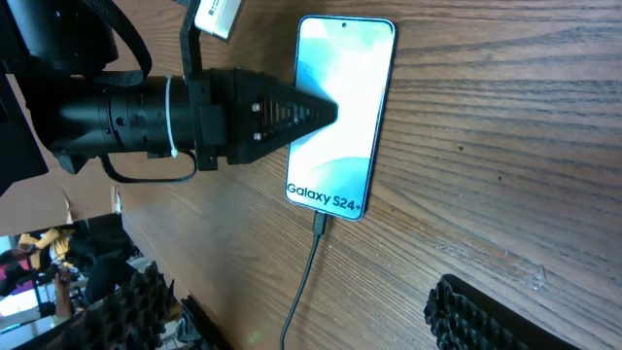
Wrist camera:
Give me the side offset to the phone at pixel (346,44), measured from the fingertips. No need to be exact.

Roughly 0.03 m to the right for the phone at pixel (346,44).

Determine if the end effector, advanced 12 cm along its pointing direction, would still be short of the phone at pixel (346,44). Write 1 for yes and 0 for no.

1

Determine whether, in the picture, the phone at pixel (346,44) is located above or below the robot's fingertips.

The phone at pixel (346,44) appears above the robot's fingertips in the picture.

